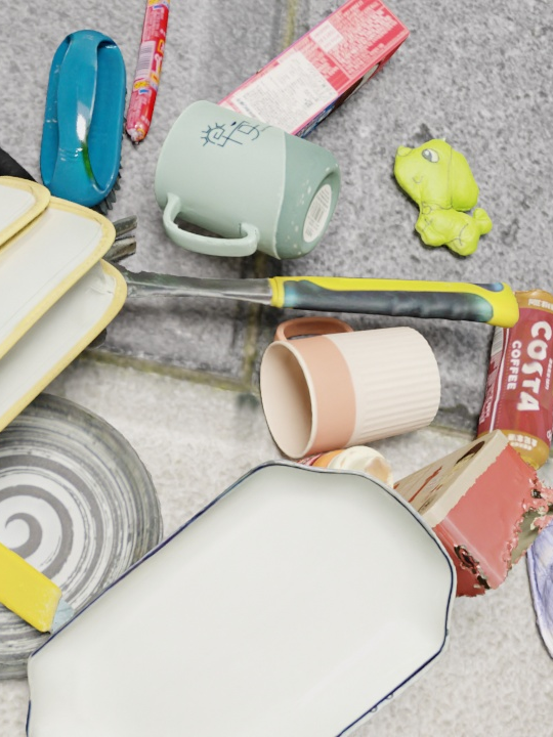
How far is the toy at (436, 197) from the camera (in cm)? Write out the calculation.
Edge pixels: (422, 143), (467, 256)
True size ≈ 10.3 cm
Size in the image = √((467 - 422)² + (256 - 143)²) = 122 px
Focal length ≈ 940 px
Distance from the camera = focal length × true size / size in the image = 940 × 10.3 / 122 = 79.4 cm
